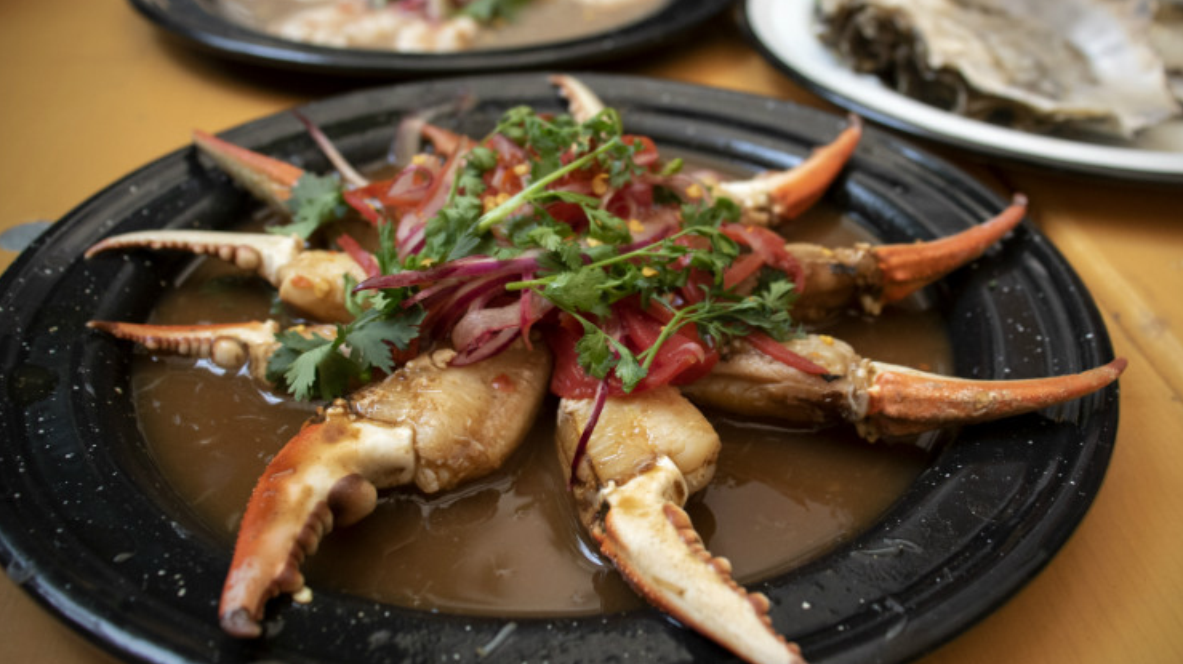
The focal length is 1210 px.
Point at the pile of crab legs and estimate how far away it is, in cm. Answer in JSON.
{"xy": [626, 434], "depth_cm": 26.3}
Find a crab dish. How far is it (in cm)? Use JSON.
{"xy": [561, 338], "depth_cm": 28.7}
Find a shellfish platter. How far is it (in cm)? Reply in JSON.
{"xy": [1079, 47], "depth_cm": 47.4}
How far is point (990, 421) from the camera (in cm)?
27.9
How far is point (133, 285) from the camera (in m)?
0.317
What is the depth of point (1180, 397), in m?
0.329
